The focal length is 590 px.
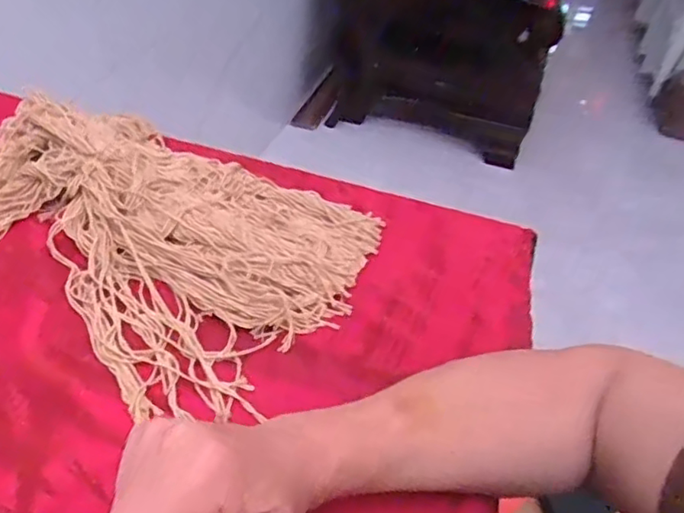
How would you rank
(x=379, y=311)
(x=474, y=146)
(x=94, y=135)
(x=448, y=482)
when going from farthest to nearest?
(x=474, y=146)
(x=94, y=135)
(x=379, y=311)
(x=448, y=482)

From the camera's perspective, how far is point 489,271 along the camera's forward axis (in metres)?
0.51

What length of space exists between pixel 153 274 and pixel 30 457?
163mm

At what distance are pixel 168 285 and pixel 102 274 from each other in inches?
2.12

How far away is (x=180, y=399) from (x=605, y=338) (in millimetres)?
1963

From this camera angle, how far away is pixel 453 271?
0.51m

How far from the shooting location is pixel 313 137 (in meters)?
2.37

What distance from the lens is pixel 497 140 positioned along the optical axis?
2327 millimetres

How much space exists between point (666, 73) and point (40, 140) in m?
2.30

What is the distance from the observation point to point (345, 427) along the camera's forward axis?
12.50 inches

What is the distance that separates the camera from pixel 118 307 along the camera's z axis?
442 mm

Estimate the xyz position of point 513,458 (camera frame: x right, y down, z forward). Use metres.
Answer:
(0.094, 0.112, 0.337)

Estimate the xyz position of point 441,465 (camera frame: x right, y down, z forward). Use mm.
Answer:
(54, 113, 328)

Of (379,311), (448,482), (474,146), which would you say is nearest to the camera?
(448,482)

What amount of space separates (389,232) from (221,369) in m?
0.20

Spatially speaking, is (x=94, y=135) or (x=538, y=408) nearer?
(x=538, y=408)

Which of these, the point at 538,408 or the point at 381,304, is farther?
the point at 381,304

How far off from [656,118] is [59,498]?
2290 millimetres

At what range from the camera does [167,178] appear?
533mm

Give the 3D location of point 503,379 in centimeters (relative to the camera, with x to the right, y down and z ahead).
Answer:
(9.6, 7.3, 36.2)

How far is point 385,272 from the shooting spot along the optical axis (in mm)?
497

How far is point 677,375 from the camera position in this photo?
350 mm
